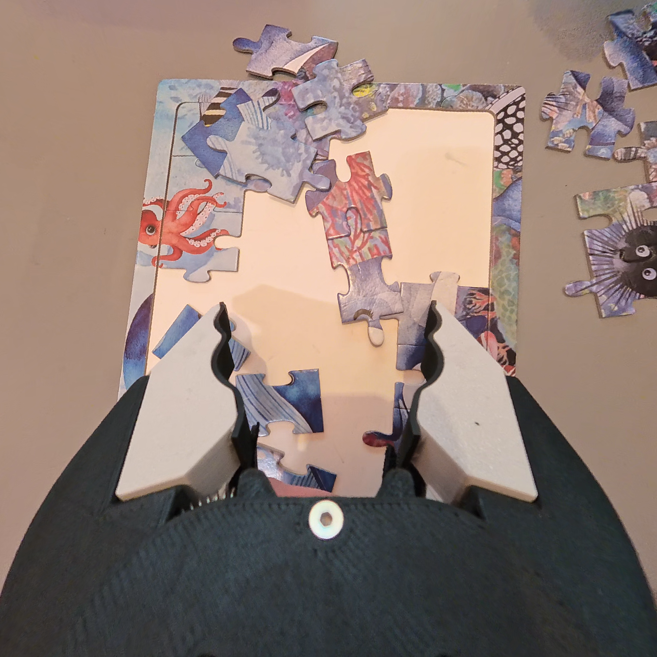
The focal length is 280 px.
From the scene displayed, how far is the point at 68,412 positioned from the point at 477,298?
0.239 m

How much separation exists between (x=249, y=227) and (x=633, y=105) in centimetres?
22.4

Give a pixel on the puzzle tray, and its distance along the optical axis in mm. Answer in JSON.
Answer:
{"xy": [508, 248], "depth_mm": 151}

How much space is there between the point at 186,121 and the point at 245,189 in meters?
0.057

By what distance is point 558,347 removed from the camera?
14.6cm

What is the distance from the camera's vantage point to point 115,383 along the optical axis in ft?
0.518

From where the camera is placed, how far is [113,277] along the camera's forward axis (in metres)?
0.163

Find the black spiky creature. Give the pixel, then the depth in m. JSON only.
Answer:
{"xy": [626, 256], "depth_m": 0.147}

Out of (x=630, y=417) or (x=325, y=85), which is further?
(x=325, y=85)

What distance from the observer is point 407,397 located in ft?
0.484

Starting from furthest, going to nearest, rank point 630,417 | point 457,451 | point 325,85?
point 325,85 > point 630,417 > point 457,451

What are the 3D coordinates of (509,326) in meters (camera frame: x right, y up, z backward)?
(0.097, 0.001, -0.148)

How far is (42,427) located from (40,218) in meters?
0.125

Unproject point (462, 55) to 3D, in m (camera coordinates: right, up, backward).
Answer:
(0.078, 0.159, -0.160)

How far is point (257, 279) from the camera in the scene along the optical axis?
158 millimetres

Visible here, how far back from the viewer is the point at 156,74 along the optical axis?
171 mm

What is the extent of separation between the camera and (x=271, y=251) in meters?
0.159

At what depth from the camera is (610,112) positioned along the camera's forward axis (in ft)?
0.502

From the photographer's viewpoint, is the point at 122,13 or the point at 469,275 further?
the point at 122,13
